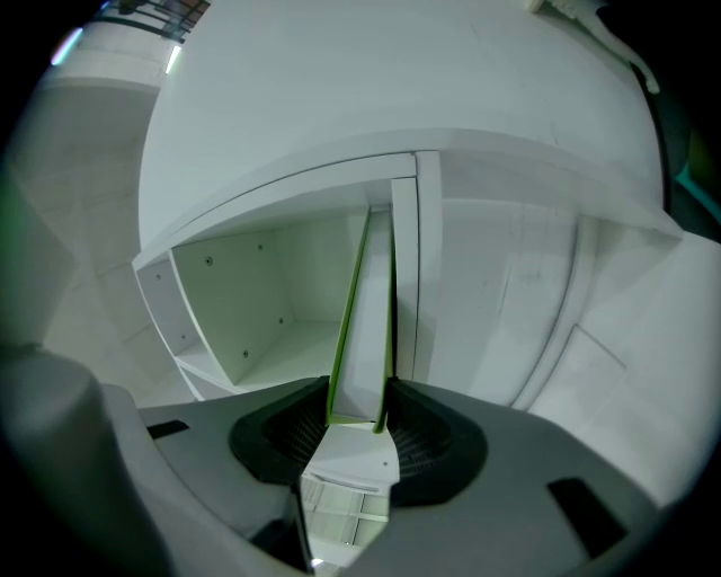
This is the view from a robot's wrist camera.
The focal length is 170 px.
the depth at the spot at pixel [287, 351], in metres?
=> Roughly 0.332 m from the viewpoint.
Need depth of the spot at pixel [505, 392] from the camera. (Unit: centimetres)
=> 41.5 cm, roughly.
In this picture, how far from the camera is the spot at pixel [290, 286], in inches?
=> The depth is 15.6 in.
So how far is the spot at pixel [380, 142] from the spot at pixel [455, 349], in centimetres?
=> Around 46.3 cm, point to point.
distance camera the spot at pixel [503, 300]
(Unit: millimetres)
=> The camera is 325 mm from the spot at pixel [503, 300].
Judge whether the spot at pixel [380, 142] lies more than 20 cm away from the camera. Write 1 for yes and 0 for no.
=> 0
